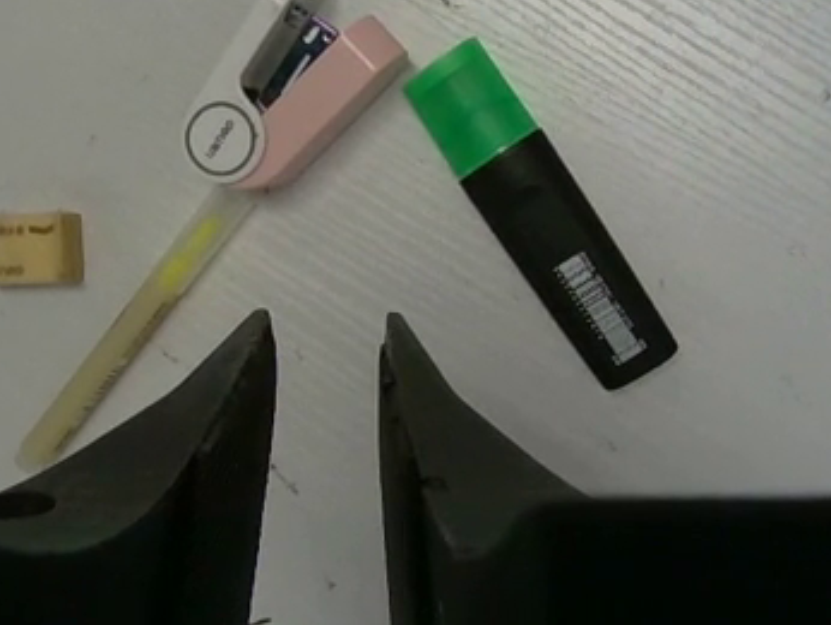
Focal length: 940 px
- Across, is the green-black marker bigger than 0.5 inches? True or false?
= True
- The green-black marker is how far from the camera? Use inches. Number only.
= 10.3
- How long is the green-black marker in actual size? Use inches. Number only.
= 4.1
